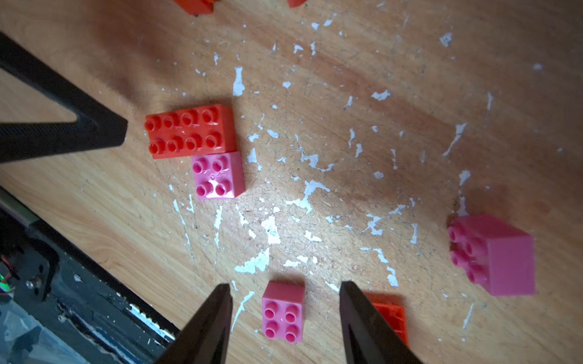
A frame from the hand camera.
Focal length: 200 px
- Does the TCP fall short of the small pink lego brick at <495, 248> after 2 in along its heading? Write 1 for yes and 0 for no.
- 0
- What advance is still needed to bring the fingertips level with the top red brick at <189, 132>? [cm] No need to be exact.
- 9 cm
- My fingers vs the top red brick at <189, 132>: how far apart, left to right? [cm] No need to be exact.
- left by 7 cm
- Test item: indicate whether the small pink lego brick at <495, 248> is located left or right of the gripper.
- right
